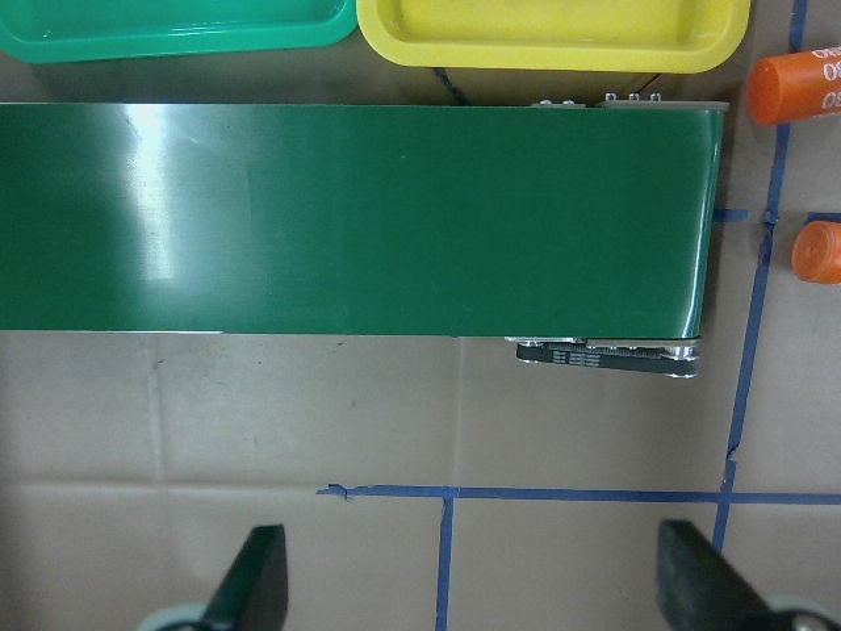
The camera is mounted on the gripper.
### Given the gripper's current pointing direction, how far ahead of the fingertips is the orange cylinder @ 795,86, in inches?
10.2 in

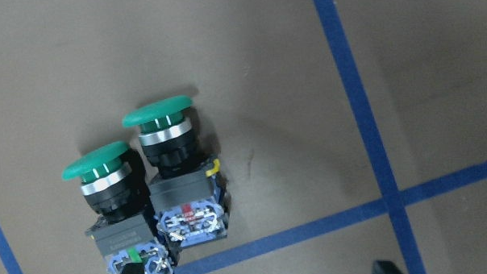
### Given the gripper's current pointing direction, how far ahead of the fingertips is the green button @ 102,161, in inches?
1.5 in

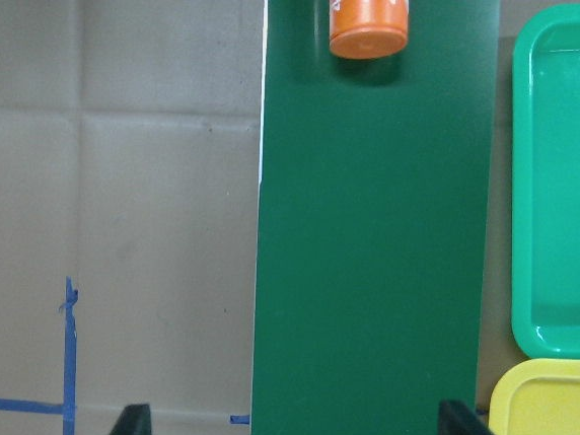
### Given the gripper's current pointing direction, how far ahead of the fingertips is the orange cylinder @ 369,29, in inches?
4.7 in

